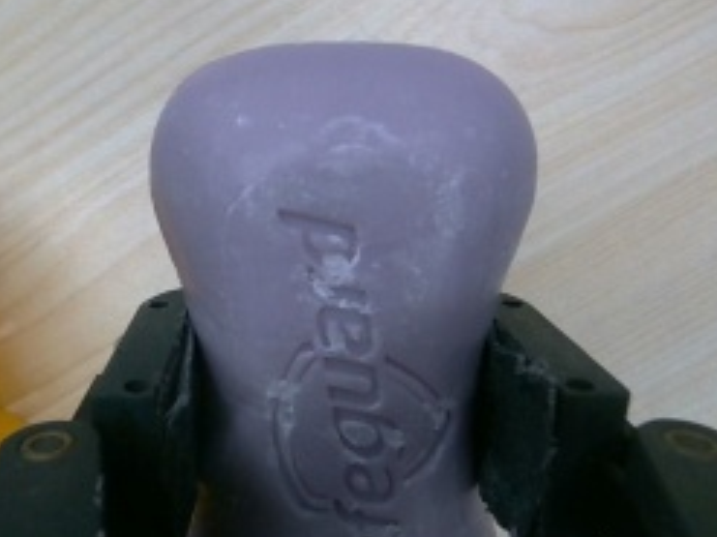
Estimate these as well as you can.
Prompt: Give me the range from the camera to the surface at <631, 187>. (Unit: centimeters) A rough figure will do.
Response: 21

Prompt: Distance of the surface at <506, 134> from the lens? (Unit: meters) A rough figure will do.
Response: 0.07

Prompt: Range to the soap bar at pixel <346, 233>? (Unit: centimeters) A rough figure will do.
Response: 6

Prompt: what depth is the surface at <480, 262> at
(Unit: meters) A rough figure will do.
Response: 0.07

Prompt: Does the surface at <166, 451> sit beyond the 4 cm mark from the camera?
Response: yes

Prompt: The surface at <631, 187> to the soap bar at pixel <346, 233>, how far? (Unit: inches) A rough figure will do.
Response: 7

